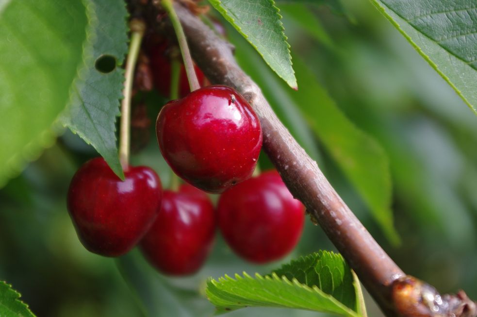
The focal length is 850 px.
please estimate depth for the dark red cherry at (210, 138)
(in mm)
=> 173mm
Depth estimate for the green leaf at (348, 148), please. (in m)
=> 0.27m
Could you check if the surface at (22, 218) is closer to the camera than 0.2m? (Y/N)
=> N
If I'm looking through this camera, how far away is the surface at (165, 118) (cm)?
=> 18cm
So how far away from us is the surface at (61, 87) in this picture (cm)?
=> 15cm
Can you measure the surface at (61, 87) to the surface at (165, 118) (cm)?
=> 3cm
